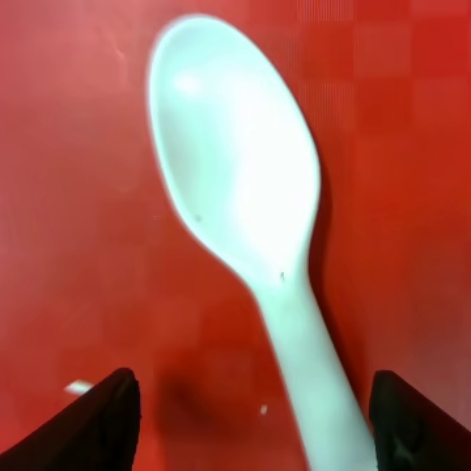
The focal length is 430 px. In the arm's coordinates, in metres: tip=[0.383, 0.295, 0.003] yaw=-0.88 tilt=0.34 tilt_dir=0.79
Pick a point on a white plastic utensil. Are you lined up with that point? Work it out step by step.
White plastic utensil: at (236, 149)
Where the gripper would land: (255, 369)
Gap right in the picture ≈ -0.004 m
Gap up in the picture ≈ 0.054 m
Picture right, in the arm's axes = (cos(yaw), sin(yaw)) = (cos(-0.88), sin(-0.88)) = (0.637, -0.771)
Picture up, in the arm's axes = (-sin(yaw), cos(yaw)) = (0.771, 0.637)
Move = gap right * picture right + gap up * picture up = -0.004 * (0.637, -0.771) + 0.054 * (0.771, 0.637) = (0.039, 0.037) m
Goal = tip + move = (0.383, 0.295) + (0.039, 0.037) = (0.422, 0.332) m
Distance to move = sqrt(0.039^2 + 0.037^2) = 0.054 m
Lined up (within 0.02 m)? 0.054 >= 0.02, so no
